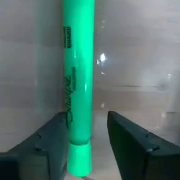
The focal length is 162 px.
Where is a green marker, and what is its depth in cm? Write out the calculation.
Position in the image: (78, 75)
Edges: (65, 88), (92, 88)
Size in the image = 92 - 65 = 27 px
True size ~ 1.6 cm
Depth = focal length * true size / size in the image = 162 * 1.6 / 27 = 9.6 cm
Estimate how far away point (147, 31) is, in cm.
11.9
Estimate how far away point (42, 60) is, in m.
0.105
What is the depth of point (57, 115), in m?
0.097
